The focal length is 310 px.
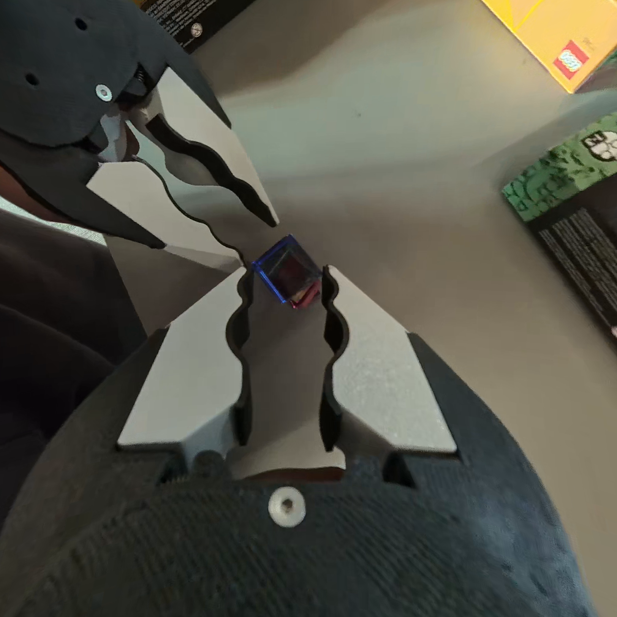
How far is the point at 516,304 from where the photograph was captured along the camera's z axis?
244 millimetres

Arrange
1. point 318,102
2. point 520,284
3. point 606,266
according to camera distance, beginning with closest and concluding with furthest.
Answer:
point 606,266
point 520,284
point 318,102

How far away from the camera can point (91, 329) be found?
0.25 metres

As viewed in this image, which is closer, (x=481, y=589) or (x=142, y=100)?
(x=481, y=589)

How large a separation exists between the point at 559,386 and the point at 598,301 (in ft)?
0.21

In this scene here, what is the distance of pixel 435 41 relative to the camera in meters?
0.27

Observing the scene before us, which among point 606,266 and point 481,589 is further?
point 606,266

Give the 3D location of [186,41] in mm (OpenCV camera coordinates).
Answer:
(-118, -256, 275)

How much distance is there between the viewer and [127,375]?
7.6cm

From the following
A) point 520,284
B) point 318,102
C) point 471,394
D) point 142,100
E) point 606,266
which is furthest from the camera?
point 318,102

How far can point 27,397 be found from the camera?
180 millimetres

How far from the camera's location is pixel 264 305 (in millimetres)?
265

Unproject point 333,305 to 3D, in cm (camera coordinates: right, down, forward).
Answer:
(0.8, -0.1, 10.6)

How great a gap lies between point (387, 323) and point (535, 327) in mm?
203

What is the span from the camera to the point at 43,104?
101 millimetres

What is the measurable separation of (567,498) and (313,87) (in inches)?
14.99

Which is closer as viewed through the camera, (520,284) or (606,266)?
(606,266)

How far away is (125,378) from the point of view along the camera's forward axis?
7.5 cm

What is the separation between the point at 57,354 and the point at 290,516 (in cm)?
23.2

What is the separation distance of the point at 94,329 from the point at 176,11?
0.29 metres

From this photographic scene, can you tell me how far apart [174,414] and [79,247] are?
0.29 meters

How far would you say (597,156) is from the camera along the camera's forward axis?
0.19m

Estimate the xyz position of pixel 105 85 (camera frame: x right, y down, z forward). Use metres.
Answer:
(-0.082, -0.090, 0.114)
